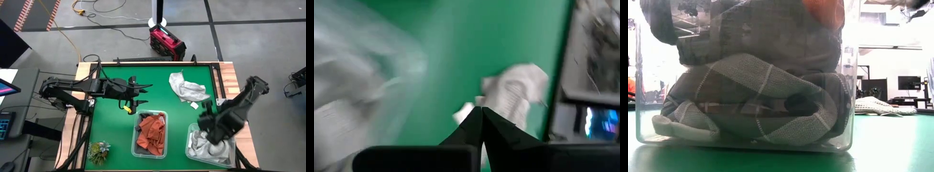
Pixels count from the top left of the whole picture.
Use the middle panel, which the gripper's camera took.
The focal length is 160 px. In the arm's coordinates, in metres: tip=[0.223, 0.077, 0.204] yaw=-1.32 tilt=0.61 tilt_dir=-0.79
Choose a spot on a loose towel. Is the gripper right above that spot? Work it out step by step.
Loose towel: pixel (515, 93)
Spot straight below the gripper: (416, 90)
Error right in the image ≈ 0.223 m
Error up in the image ≈ -0.014 m
Image right, in the arm's axes = (cos(yaw), sin(yaw)) = (cos(-1.32), sin(-1.32)) = (0.248, -0.969)
Image up, in the arm's axes = (-sin(yaw), cos(yaw)) = (0.969, 0.248)
Move = error right × image right + error up × image up = 0.223 × (0.248, -0.969) + (-0.014) × (0.969, 0.248) = (0.042, -0.220) m
Target = tip + move = (0.223, 0.077) + (0.042, -0.220) = (0.265, -0.143) m
Length of the move = √(0.042² + (-0.220)²) = 0.224 m
Lined up (within 0.02 m)? 0.224 ≥ 0.02, so no
